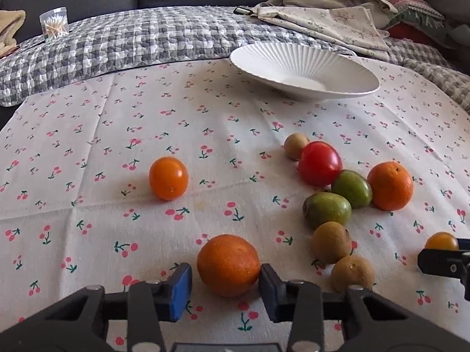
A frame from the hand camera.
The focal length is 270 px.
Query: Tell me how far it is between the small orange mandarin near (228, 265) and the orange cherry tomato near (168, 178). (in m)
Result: The distance is about 0.086 m.
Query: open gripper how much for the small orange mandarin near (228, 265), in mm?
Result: Around 34 mm, I'd say.
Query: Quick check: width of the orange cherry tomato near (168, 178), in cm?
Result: Probably around 3.1 cm.
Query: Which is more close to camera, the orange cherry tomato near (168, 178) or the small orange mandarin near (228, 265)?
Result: It looks like the small orange mandarin is nearer.
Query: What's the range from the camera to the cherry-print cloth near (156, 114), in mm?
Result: Somewhere near 301 mm.
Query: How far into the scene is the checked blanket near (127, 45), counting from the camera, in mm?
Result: The camera is 395 mm from the checked blanket near (127, 45).
